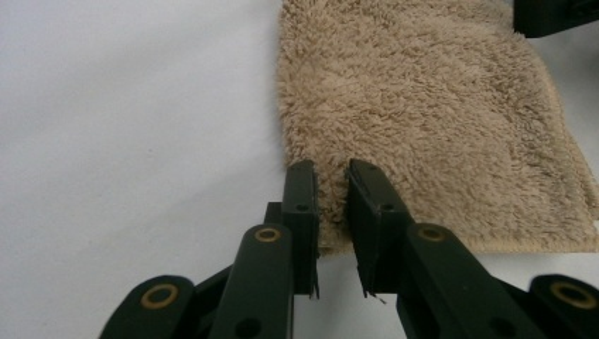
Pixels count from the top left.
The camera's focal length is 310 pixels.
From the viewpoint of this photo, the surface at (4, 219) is 0.097 metres away.
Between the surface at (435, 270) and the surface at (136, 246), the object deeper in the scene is the surface at (136, 246).
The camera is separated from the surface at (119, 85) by 0.121 metres.
